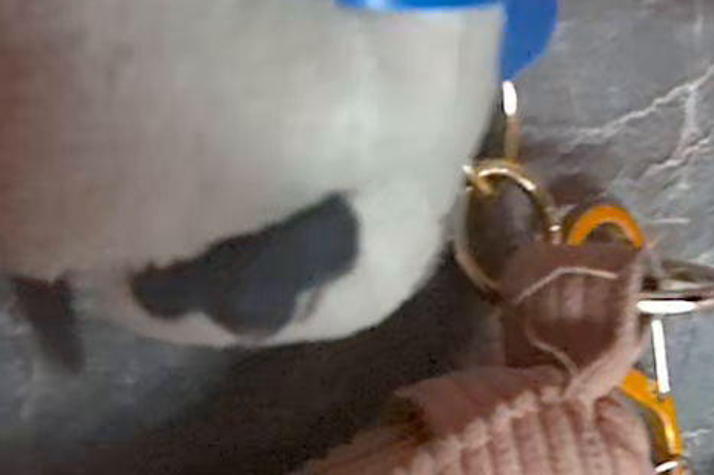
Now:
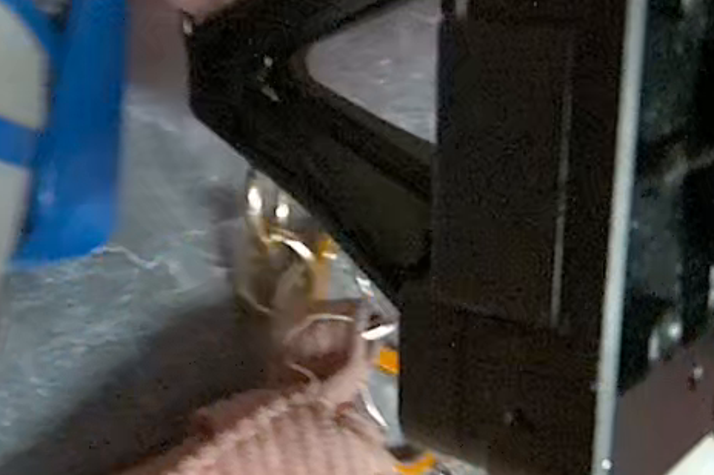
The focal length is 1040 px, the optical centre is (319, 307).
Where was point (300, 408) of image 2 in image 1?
[553, 409]
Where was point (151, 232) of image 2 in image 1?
hidden
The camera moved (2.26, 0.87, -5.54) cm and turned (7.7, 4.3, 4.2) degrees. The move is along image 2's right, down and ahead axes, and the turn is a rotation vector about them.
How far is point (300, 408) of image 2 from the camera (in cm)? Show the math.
Match in image 1: (553, 409)
Lens distortion: small
Without the rotation = (553, 409) rotated by (-7.7, -4.3, -4.2) degrees = (488, 535)
Shift in x = 488 − 300 = 188 px
Pixels from centre = 488 − 319 = 169 px
Depth = (focal length × move right − pixels from centre × move ahead) / shift = (1040 × 2.26 − 169 × (-5.54)) / 188 = (2350.4 − (-936.26)) / 188 = 3286.66 / 188 = 17.5 cm
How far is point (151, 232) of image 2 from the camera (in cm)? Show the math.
Match in image 1: hidden, so can't triangulate
Depth ≈ 20.0 cm
